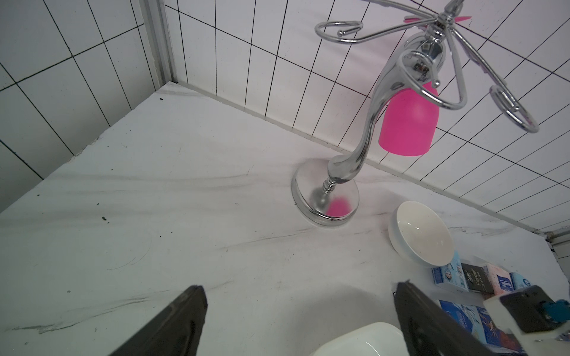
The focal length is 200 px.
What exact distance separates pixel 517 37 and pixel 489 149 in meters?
0.23

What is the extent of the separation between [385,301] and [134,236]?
15.87 inches

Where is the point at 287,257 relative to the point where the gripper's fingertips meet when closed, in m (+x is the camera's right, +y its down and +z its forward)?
(-0.009, 0.072, 0.235)

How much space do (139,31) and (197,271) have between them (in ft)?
1.46

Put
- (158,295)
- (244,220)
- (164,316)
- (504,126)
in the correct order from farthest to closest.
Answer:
(504,126), (244,220), (158,295), (164,316)

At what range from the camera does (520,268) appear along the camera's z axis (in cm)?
47.6

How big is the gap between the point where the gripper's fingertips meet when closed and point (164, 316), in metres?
0.05

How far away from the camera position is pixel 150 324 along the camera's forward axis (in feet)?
0.23

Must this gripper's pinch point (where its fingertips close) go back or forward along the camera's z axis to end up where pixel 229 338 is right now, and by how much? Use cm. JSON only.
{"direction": "forward", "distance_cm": 15.8}

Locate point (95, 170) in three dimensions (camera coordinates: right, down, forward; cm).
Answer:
(-31.3, -1.2, 31.4)

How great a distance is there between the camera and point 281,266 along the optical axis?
1.050ft

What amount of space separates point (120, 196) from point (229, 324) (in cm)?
24.2

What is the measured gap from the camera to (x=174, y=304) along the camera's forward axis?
0.08 meters

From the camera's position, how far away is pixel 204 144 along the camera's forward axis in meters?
0.40

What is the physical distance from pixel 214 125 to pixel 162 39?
198 millimetres

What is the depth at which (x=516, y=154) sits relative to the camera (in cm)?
45.9

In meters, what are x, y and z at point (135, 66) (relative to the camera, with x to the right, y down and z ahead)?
(-0.325, -0.215, 0.410)

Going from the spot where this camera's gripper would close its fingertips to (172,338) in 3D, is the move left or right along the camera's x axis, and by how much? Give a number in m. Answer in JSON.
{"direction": "left", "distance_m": 0.045}

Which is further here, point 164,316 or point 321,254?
point 321,254

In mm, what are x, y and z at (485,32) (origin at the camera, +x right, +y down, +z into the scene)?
(318, -228, 330)

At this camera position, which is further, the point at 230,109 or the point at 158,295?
the point at 230,109

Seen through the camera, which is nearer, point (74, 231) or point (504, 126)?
point (74, 231)

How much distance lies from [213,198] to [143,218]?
101 millimetres

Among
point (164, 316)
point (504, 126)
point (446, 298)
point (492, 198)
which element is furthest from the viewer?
point (492, 198)

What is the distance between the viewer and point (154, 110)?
0.41 meters

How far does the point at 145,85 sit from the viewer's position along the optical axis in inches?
17.62

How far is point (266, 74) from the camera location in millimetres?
450
